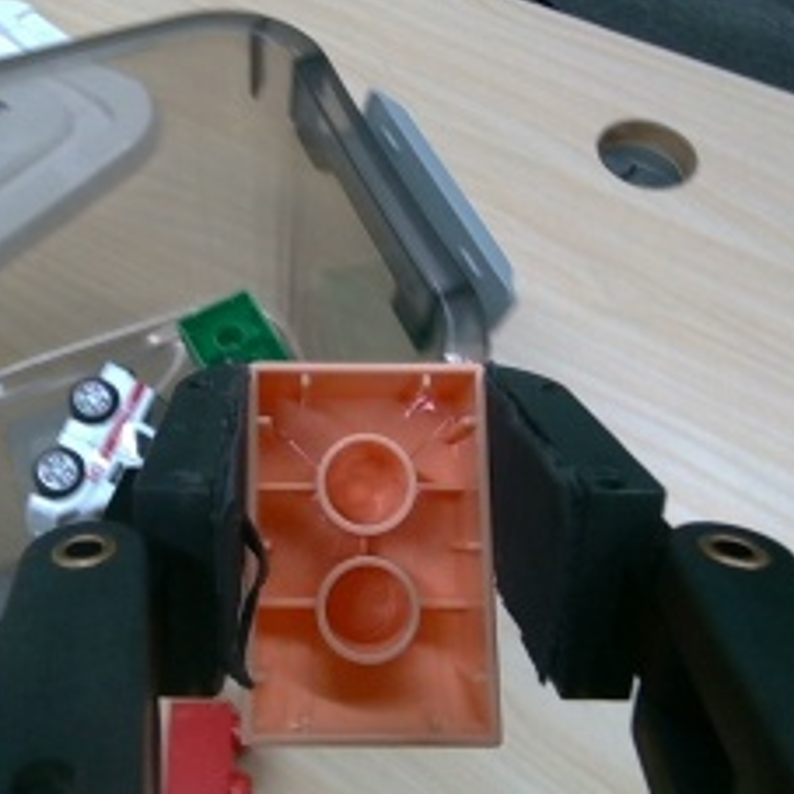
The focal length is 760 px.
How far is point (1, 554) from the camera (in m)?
0.284
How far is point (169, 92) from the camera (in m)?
0.249
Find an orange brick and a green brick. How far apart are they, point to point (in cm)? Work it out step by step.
Orange brick: at (365, 550), depth ≈ 9.3 cm
Green brick: at (236, 327), depth ≈ 30.0 cm
Difference in the image plane ≈ 5.2 cm
Depth difference = 30.0 − 9.3 = 20.7 cm
Distance = √(difference in the image plane² + depth difference²) = √(5.2² + 20.7²) = 21.3 cm
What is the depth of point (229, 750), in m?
0.222
